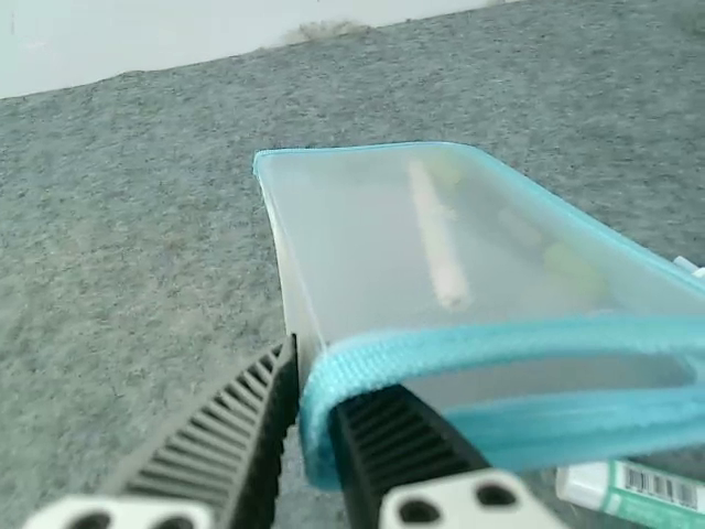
- What is the depth value of point (335,418), in cm? Reply in plain English.
- 10.4 cm or so.
- Using depth, how far is point (637,99) from point (641,73), in cm? Reply in plain English.
- Best guess: 2.9 cm.
- Which has the larger depth value, point (637,99) or point (69,382)? Reply in plain English.
- I think point (637,99).
